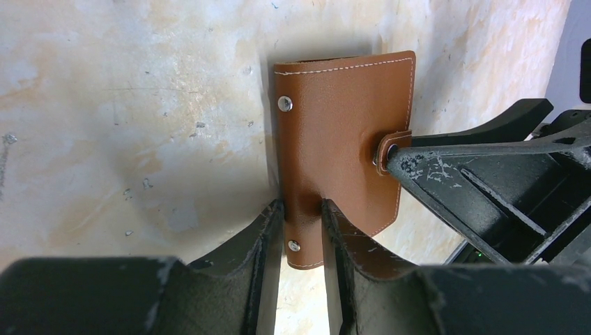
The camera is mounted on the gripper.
**Question:** does the gripper's pointing line pass within 0.019m of the brown leather card holder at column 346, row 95
Yes or no?
**Answer:** No.

**Question:** Tell me whether the jaws would still fall short of the brown leather card holder once pushed 0.02m along their axis. Yes or no?
**Answer:** Yes.

**Question:** tcp to the silver snap at column 284, row 102 along the approach axis, how far
**Answer:** 0.022m.

**Question:** How far across, left or right, is the silver snap at column 284, row 102 from the jaws?
**Answer:** Left: 0.007m.

